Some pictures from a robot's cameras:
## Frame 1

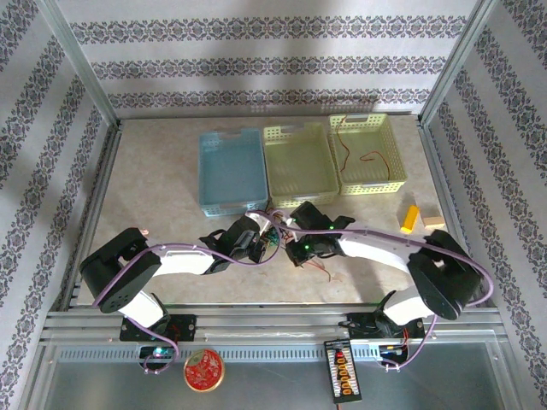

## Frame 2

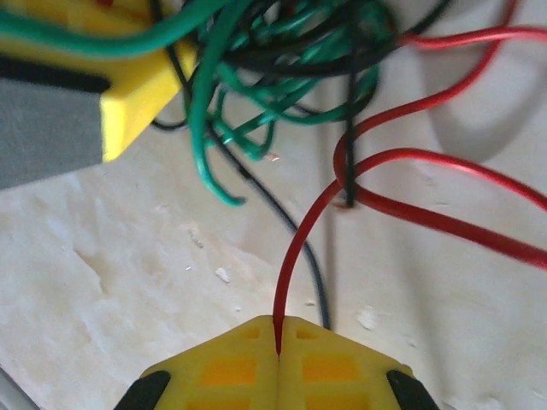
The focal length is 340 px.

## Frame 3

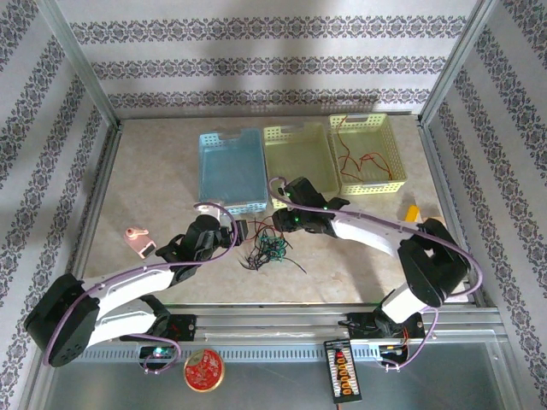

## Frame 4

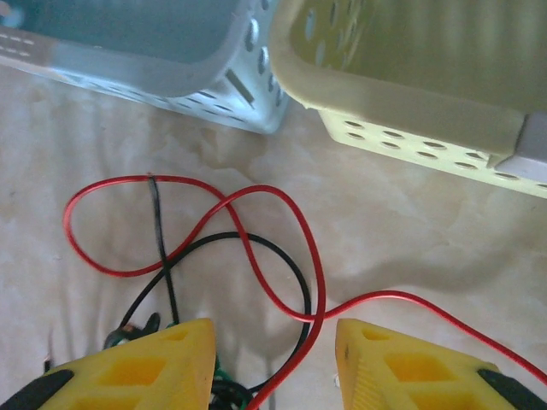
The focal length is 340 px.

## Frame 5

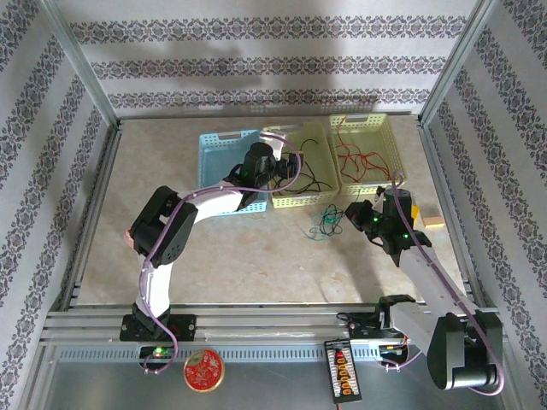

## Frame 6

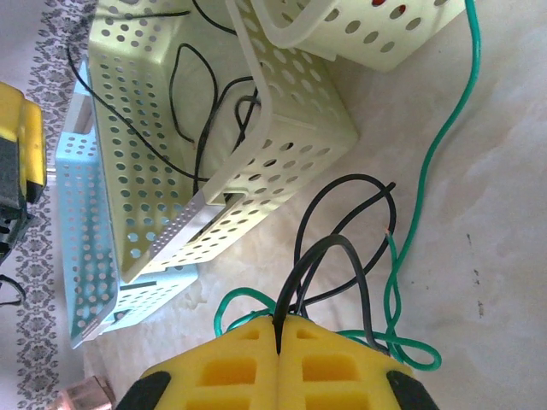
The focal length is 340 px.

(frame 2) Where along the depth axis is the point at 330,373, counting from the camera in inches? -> 2.8 inches
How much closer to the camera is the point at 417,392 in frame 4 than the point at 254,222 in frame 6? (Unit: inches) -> 8.1 inches
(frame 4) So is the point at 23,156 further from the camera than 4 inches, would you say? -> Yes
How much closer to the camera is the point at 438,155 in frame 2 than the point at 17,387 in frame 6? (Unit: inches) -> 22.1 inches
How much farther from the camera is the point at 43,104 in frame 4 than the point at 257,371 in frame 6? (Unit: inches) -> 6.1 inches
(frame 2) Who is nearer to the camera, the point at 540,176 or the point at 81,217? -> The point at 540,176
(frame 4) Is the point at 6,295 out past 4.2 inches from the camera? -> Yes
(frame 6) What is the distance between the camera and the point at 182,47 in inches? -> 14.8 inches
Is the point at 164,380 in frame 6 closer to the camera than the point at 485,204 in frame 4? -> Yes
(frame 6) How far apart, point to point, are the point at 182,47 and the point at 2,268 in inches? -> 26.6 inches
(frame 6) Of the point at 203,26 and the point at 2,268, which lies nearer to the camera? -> The point at 203,26
